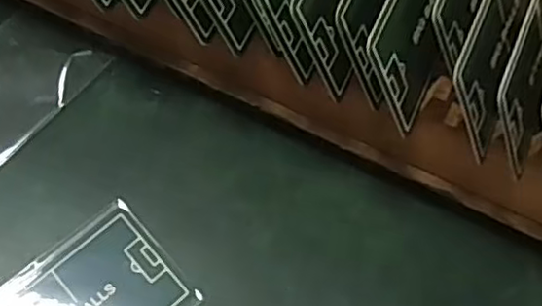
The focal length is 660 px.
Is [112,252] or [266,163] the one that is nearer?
[112,252]

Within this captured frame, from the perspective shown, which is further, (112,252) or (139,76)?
(139,76)

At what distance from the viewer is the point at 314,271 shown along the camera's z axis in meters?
0.296

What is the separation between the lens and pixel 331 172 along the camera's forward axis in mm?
313

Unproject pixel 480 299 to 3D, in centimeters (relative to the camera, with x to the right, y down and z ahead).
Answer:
(9.0, 6.4, 30.3)

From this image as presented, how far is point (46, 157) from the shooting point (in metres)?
0.303

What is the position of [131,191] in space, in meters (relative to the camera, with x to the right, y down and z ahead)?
(-0.066, 0.018, 0.303)

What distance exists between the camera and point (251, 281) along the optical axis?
29.2 centimetres

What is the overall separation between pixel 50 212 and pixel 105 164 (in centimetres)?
3.4

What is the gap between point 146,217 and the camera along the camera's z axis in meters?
0.297

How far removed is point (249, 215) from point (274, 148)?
0.117ft

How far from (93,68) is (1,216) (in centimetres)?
8.5

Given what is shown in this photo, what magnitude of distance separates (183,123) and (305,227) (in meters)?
0.077

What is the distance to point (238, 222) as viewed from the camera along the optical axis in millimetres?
302

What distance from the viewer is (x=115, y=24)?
1.011ft

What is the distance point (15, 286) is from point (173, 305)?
6.9cm

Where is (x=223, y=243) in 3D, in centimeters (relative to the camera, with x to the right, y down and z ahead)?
(-2.2, 4.1, 29.7)

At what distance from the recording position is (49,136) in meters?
0.306

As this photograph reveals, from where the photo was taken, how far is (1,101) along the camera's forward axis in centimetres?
30.8

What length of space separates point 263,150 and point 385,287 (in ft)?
0.272
